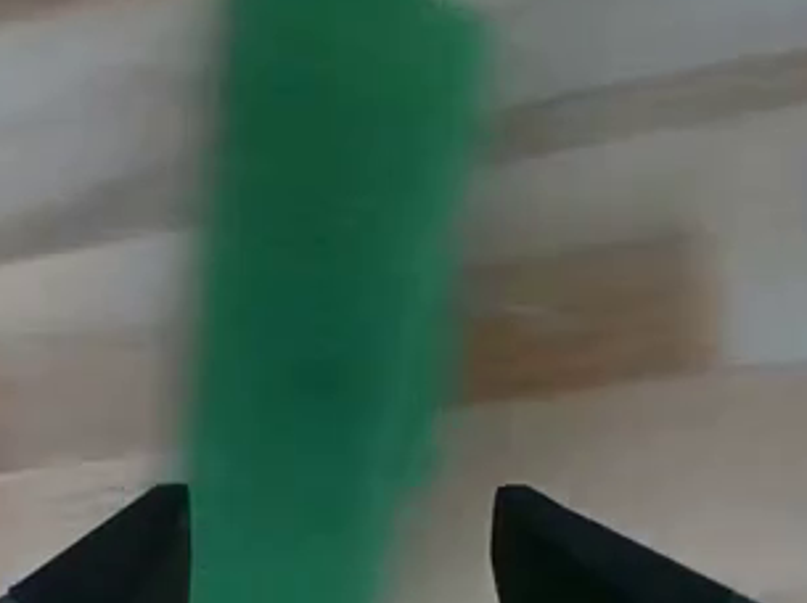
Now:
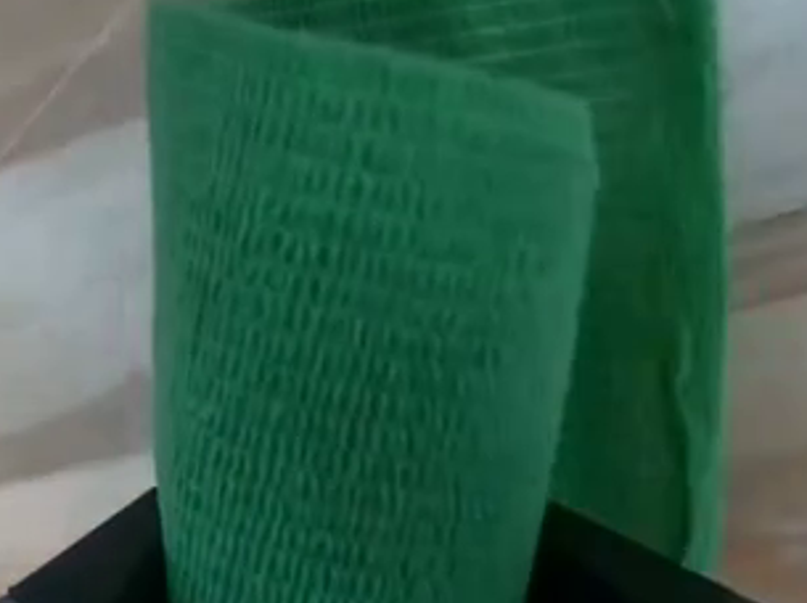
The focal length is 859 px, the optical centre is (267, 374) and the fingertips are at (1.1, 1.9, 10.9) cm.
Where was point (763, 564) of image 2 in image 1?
[507, 334]
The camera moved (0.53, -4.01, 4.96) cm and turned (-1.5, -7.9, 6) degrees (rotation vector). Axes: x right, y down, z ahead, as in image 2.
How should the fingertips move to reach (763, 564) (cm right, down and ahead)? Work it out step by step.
In image 1: (507, 334)
Lens distortion: small
Corrected for the turn = (507, 334) rotated by (1.5, 7.9, -6) degrees = (634, 276)
Disparity in y = 276 - 564 = -288 px
Pixels from centre = 276 - 374 = -98 px
Depth = (focal length * move down - pixels from centre * move ahead) / disparity = (859 * (-4.01) - (-98) * 4.96) / (-288) = (-3444.59 - (-486.08)) / (-288) = -2958.51 / (-288) = 10.3 cm
Right of the camera = (x - centre x) * depth / focal length = (763 - 267) * 10.3 / 859 = 5.9 cm
Down from the camera = (y - centre y) * depth / focal length = (564 - 374) * 10.3 / 859 = 2.3 cm
Offset = (right, down, depth) - fingertips = (5.9, 2.3, 10.3) - (1.1, 1.9, 10.9) = (4.8, 0.4, -0.6) cm
Would closing now pinch that exact spot? maybe
